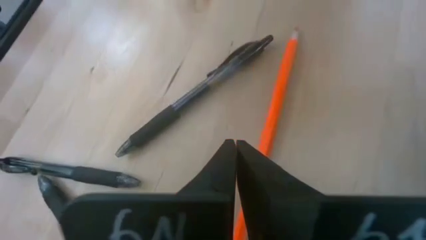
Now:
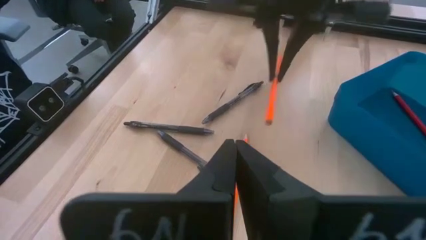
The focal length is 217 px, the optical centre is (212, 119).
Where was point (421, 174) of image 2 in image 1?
out of view
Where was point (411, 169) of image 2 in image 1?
out of view
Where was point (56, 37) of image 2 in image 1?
out of view
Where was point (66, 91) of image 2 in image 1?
out of view
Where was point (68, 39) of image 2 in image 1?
out of view
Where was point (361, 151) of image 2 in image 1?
out of view
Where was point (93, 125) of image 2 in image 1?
out of view
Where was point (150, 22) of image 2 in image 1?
out of view
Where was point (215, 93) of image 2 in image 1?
[160, 75]
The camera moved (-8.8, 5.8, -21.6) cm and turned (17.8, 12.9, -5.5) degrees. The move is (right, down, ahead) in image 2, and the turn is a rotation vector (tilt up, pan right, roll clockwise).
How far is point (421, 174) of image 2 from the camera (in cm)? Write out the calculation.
Same point in image 1: out of view, so can't triangulate
Depth ≈ 24.1 cm
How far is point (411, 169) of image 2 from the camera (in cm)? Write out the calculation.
Same point in image 1: out of view, so can't triangulate
Depth ≈ 25.0 cm
